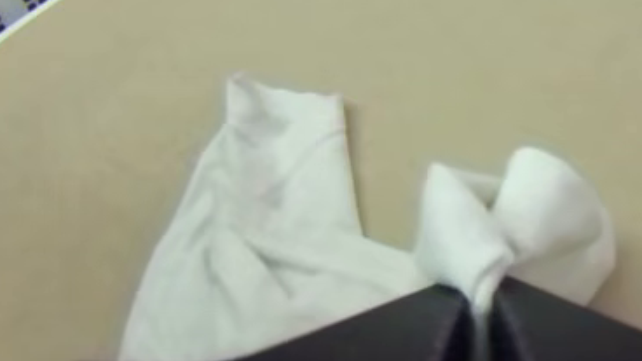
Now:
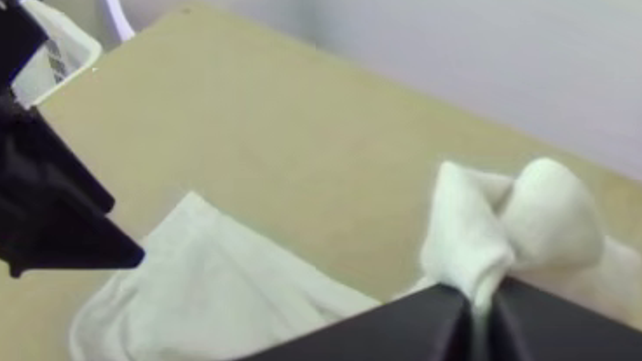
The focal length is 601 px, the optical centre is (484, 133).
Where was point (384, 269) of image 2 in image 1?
[635, 239]
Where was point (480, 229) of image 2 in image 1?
moved
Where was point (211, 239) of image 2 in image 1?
[379, 146]
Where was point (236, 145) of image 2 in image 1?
[425, 15]
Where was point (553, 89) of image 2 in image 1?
out of view
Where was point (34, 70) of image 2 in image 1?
out of view
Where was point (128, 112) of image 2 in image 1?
out of view
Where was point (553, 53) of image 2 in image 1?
out of view
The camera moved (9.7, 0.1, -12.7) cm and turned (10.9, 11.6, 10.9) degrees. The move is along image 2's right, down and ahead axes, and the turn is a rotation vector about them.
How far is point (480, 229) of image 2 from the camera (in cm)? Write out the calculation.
Same point in image 1: it moved, so can't triangulate
Depth ≈ 10.3 cm
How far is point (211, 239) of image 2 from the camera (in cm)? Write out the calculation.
Same point in image 1: (379, 146)
Lens distortion: too large to triangulate
Depth ≈ 41.6 cm
